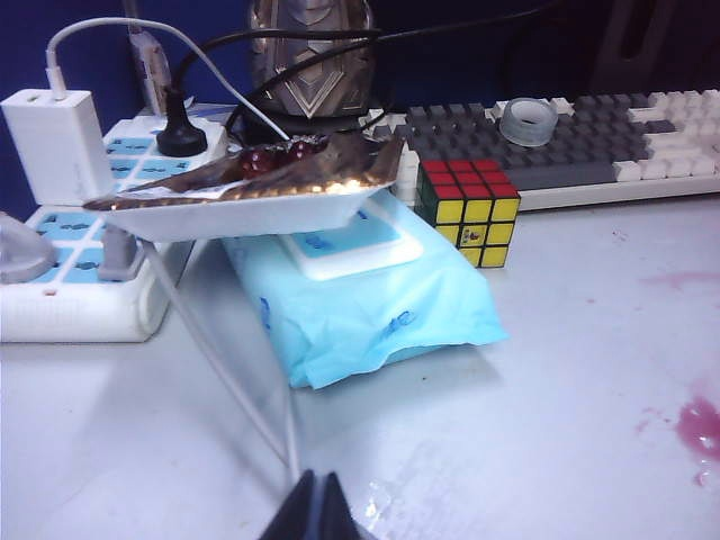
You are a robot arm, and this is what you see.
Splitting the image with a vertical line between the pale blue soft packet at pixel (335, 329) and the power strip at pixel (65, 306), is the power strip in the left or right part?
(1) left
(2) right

1

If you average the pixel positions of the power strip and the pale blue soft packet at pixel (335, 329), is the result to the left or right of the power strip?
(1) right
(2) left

1

